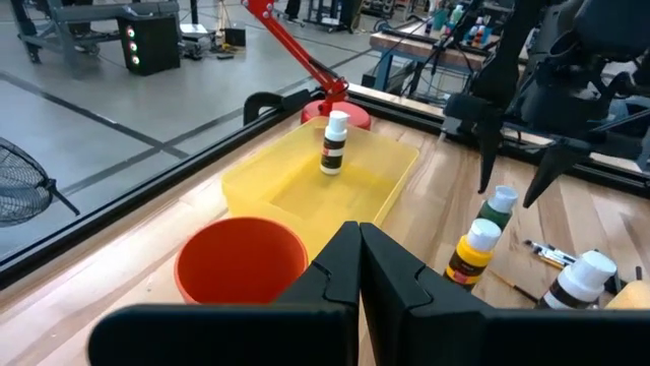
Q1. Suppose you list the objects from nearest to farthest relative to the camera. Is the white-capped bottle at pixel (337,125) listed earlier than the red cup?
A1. no

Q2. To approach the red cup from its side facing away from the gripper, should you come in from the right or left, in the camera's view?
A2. left

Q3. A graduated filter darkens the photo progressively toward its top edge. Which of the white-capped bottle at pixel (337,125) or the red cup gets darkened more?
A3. the white-capped bottle

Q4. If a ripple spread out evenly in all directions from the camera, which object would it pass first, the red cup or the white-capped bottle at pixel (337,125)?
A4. the red cup

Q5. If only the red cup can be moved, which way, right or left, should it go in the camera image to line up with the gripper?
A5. right

